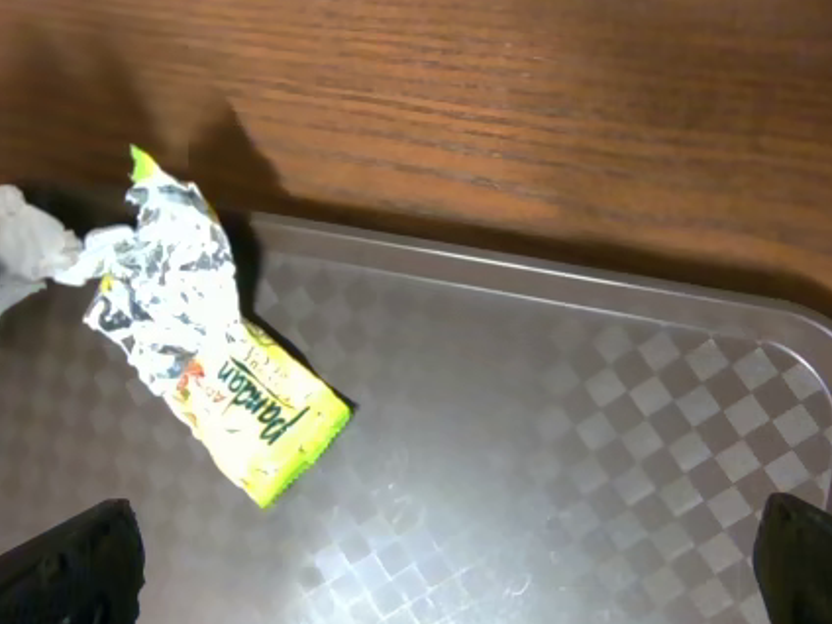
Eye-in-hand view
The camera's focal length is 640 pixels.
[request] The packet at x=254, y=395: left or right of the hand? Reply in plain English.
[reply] Left, judging by the image.
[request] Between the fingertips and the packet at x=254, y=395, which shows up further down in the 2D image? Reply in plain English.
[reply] In the 2D image, the fingertips appear further down.
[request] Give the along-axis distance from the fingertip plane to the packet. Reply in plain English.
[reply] Roughly 16.2 centimetres.
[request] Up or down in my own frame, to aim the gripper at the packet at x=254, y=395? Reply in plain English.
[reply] The gripper should go down.
